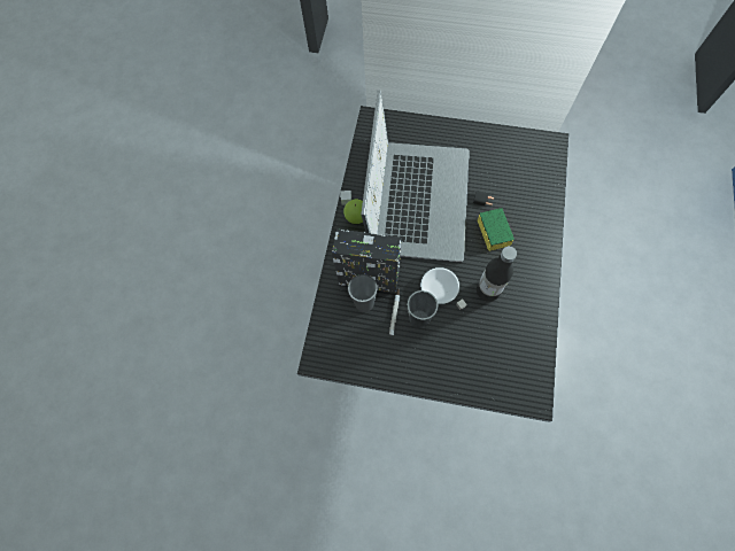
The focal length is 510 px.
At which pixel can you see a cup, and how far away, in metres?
(362, 292), 1.261 metres

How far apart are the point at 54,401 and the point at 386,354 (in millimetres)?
1447

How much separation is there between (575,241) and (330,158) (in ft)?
3.648

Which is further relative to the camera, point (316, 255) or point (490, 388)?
point (316, 255)

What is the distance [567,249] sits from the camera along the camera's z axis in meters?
2.093

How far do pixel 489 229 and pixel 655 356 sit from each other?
3.559ft

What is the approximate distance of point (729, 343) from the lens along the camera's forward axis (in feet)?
6.341

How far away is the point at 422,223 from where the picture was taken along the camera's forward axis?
133.8cm

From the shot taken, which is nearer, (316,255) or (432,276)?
(432,276)

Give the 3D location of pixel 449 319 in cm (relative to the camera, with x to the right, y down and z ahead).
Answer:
(20.2, 10.8, 125.4)

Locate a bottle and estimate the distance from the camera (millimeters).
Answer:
[496, 276], 1128 millimeters

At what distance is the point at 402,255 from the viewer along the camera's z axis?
1.307 m

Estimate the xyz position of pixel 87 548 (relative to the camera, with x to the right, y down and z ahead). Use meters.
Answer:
(-0.956, 0.933, 1.750)

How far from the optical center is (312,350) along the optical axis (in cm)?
123.6

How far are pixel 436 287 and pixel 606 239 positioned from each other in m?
1.172

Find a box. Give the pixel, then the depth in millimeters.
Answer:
(366, 257), 1102 millimeters

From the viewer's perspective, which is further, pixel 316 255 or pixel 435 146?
pixel 316 255

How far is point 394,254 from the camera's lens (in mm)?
1103

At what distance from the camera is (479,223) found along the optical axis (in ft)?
4.378

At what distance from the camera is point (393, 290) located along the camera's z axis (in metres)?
1.273
